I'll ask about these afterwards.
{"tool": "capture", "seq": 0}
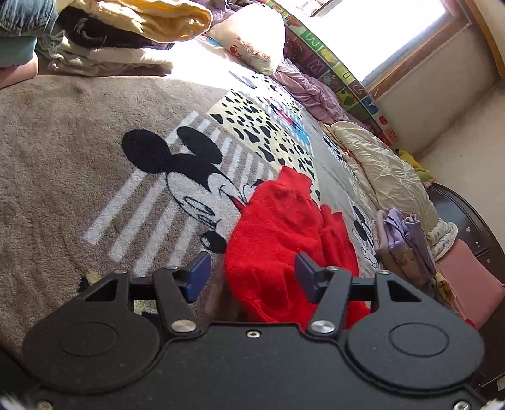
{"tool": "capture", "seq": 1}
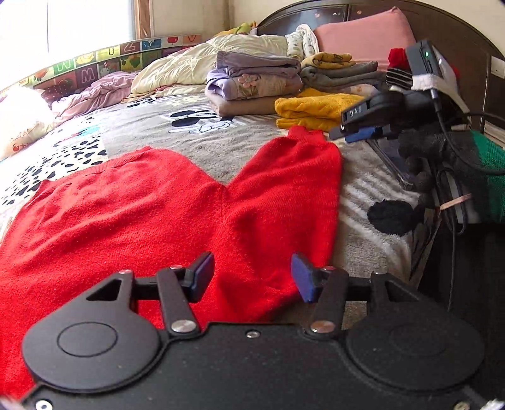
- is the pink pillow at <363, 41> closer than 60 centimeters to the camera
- No.
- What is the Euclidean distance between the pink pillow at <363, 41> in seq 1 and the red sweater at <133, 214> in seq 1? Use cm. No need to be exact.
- 109 centimeters.
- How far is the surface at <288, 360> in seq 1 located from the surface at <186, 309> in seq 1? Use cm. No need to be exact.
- 4 centimeters.
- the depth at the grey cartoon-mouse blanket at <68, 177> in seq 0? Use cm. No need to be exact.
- 15 centimeters.
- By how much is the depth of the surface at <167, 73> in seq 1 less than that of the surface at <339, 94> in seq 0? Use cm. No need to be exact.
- 64 centimeters.
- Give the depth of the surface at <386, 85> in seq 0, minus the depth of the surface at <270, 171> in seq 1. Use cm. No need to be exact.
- 119 centimeters.
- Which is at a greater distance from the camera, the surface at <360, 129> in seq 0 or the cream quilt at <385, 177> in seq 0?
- The surface at <360, 129> in seq 0.
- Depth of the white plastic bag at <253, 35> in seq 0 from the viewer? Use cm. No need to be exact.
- 90 centimeters.
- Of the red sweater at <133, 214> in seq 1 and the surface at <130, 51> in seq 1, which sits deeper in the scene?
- The surface at <130, 51> in seq 1.
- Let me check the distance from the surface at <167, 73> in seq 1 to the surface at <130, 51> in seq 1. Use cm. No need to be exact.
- 75 centimeters.
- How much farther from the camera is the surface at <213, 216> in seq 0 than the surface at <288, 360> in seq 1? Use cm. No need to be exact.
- 20 centimeters.
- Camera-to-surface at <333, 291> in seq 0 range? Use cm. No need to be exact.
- 8 centimeters.
